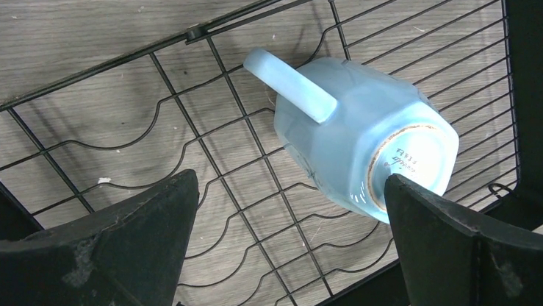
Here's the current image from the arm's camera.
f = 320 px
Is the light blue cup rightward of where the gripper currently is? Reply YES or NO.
YES
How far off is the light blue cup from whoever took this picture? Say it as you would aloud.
fifteen centimetres
